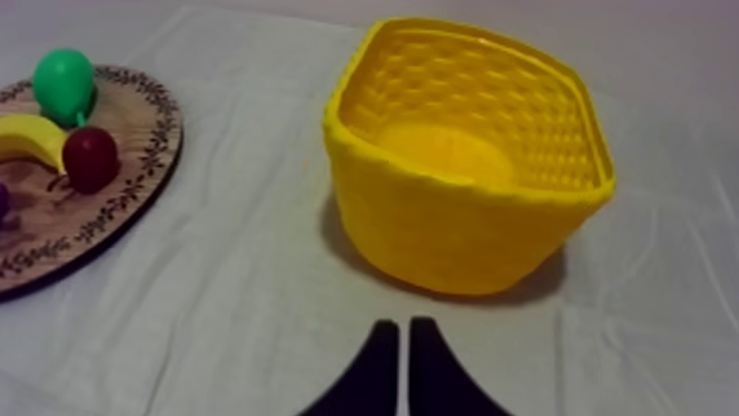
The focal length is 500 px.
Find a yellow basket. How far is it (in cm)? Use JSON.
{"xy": [477, 203], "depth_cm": 25.7}
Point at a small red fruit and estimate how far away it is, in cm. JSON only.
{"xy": [91, 162], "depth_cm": 31.1}
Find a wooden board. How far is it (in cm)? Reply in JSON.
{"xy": [63, 225], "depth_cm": 29.7}
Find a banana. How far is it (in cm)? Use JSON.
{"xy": [18, 136], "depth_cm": 31.5}
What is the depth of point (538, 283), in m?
0.362
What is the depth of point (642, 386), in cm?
31.7
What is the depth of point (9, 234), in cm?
28.1
